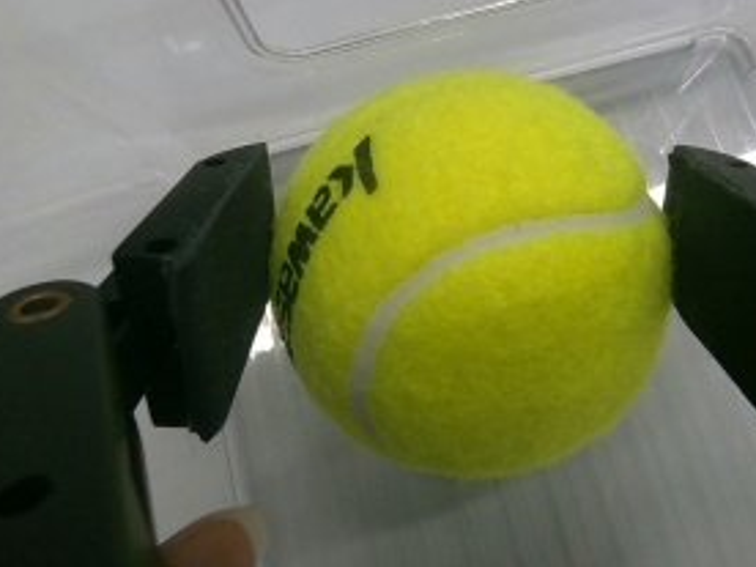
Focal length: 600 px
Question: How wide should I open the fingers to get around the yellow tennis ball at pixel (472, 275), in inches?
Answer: Maybe 2.2 in.

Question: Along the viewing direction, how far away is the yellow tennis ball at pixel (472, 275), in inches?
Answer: It's 2.6 in away.

